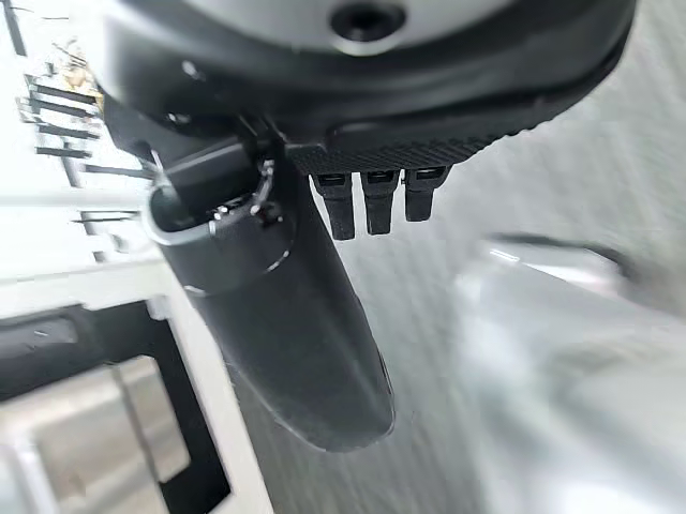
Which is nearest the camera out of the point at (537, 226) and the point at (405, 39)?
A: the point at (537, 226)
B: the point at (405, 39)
B
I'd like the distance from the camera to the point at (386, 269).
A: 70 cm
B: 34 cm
A
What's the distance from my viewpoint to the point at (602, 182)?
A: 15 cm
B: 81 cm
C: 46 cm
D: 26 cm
C
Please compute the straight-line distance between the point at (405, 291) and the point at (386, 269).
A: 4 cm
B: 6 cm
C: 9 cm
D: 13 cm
B
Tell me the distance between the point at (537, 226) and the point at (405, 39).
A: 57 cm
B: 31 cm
A
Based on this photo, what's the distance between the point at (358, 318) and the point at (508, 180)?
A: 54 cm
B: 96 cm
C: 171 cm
A
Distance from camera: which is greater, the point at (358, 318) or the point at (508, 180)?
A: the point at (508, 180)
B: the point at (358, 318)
A
